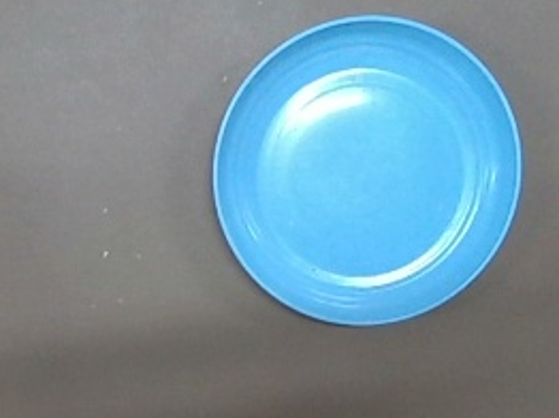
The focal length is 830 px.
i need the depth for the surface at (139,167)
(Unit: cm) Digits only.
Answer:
55.7
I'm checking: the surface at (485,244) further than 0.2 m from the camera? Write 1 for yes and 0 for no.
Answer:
1
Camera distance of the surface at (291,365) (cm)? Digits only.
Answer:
57.6
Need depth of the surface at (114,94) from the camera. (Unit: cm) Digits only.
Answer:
55.2
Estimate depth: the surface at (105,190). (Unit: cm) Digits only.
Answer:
55.5
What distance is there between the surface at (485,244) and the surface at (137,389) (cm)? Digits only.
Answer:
25.4
